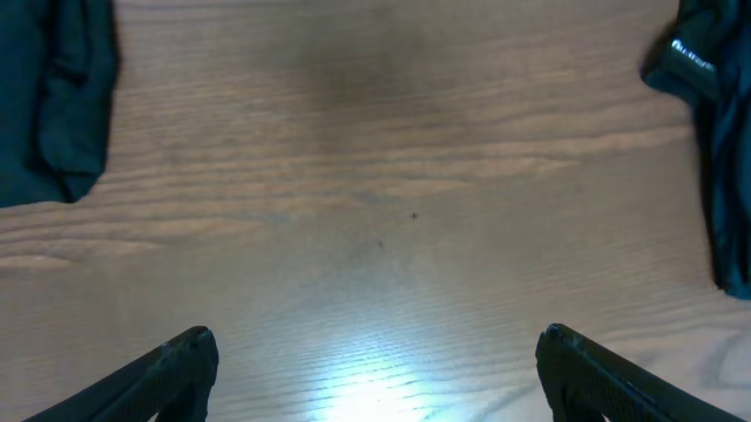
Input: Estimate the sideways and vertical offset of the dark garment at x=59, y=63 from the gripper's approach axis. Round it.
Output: Go 25 cm to the left and 5 cm up.
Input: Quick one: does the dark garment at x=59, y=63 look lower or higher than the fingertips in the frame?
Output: In the frame, the dark garment at x=59, y=63 appears higher than the fingertips.
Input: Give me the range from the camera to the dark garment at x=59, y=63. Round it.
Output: 30 cm from the camera.
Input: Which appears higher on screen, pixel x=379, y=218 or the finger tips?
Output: Pixel x=379, y=218 is higher in the photo.
